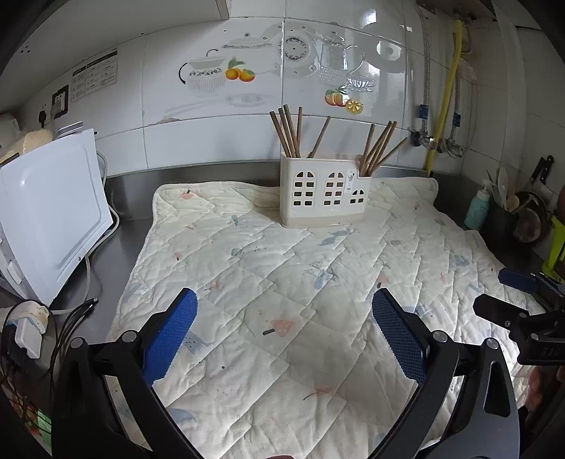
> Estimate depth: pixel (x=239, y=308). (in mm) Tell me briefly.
The depth of pixel (x=239, y=308) is 259 mm.
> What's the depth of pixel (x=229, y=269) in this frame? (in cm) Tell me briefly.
From the viewpoint of this photo, pixel (x=229, y=269) is 32.1 cm away.
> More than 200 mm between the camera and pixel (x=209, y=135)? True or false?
True
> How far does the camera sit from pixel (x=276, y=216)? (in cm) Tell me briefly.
Relative to the camera, pixel (x=276, y=216) sits at a depth of 48.2 cm.
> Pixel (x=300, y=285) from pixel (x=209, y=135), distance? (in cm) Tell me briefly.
Going straight from pixel (x=300, y=285) to pixel (x=209, y=135) covers 37.2 cm.
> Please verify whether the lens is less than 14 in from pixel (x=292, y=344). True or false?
True
